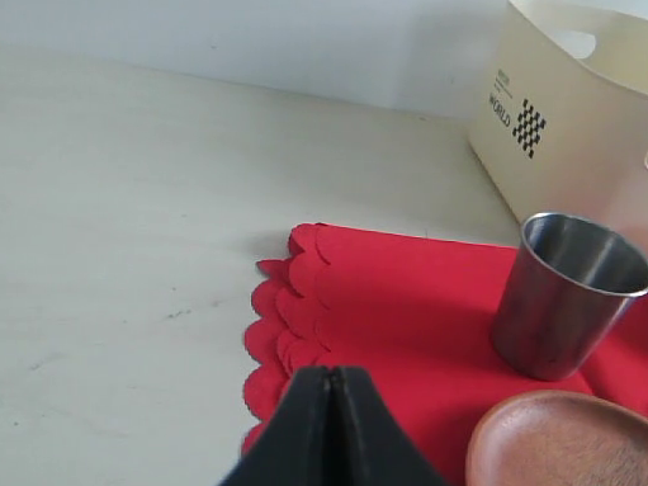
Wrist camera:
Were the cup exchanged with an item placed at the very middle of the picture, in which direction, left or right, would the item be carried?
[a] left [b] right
b
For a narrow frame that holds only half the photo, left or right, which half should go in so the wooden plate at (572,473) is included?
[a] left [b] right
b
